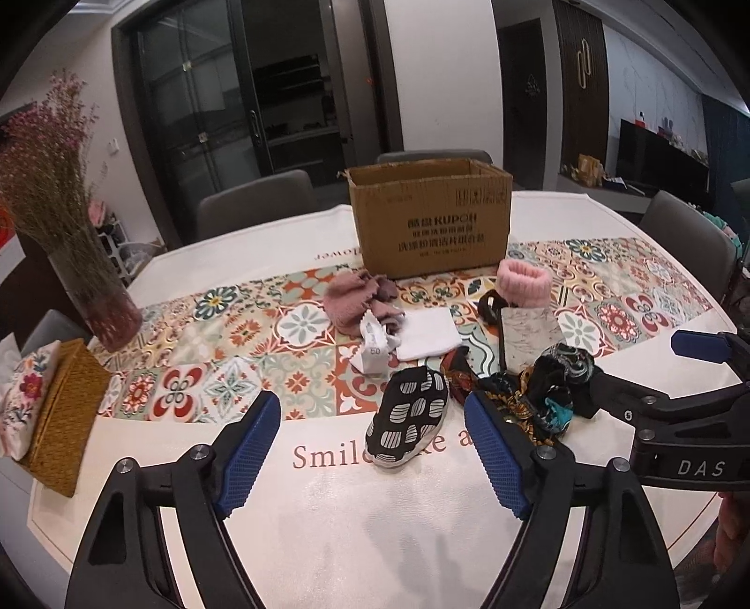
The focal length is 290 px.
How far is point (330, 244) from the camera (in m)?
0.57
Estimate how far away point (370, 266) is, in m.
0.41
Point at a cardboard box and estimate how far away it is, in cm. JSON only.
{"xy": [441, 214], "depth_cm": 37.0}
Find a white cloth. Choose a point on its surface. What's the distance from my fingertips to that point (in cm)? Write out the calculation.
Where the fingertips would meet: pixel (371, 393), depth ≈ 13.1 cm
White cloth: pixel (428, 332), depth ≈ 34.5 cm
Ahead = object depth − fingertip depth = 34.5 − 13.1 = 21.4 cm
Right of the fingertips ≈ 6.9 cm
Down from the fingertips ≈ -1.8 cm
Straight-line distance = √(ahead² + right² + down²) = √(21.4² + 6.9² + (-1.8)²) = 22.6 cm
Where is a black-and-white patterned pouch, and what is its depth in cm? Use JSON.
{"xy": [410, 415], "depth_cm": 22.6}
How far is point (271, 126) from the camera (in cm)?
285.7
